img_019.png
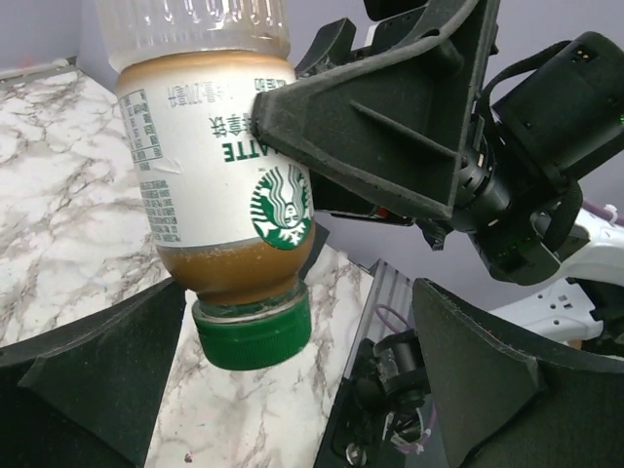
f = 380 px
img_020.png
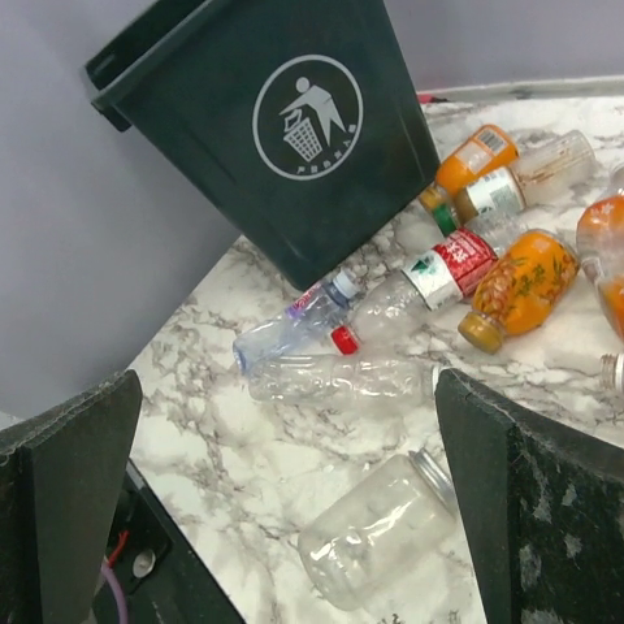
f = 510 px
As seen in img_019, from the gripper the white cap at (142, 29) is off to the left.
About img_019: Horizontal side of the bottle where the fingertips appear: right
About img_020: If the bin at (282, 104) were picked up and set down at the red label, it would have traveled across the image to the right.
